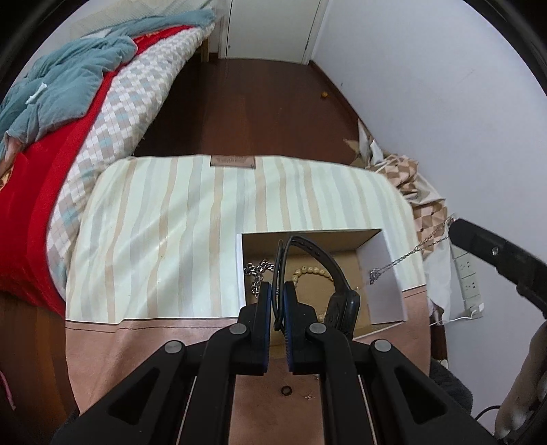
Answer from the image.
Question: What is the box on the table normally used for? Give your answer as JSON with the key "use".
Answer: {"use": "holding and storing items"}

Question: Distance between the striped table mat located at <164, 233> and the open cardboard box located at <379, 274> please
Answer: roughly 28.8 cm

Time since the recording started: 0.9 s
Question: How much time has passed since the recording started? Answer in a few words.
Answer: 0.9 seconds

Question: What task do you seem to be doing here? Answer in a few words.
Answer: Handling jewelry at a box

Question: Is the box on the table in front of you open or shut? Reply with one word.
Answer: Open

